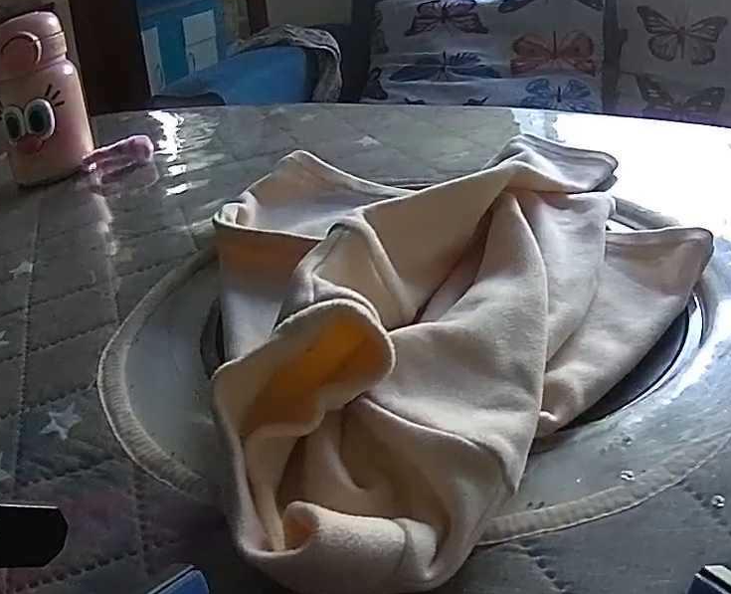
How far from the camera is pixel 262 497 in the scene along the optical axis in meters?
0.191

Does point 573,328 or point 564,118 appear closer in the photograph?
point 573,328

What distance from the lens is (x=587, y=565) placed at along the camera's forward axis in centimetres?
20.3

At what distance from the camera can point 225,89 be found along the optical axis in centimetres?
156.4

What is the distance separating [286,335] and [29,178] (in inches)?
20.21

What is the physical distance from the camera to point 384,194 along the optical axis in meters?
0.472

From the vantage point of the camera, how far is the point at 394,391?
0.775ft

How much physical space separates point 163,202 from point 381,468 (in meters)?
0.364

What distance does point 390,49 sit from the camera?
188.9 centimetres

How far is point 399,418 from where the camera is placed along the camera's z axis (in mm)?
221

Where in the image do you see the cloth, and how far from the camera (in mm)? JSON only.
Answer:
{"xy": [417, 360], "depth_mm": 247}

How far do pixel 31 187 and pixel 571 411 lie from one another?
546mm

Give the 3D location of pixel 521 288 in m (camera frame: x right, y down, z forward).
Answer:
(0.062, -0.004, 0.291)

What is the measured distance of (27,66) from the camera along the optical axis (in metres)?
0.575

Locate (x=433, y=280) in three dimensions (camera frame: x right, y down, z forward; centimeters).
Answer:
(3.0, -0.8, 32.8)

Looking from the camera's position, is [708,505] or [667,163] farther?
[667,163]

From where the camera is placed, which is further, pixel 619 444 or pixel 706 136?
pixel 706 136

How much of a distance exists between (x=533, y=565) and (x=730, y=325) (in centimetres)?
17.0
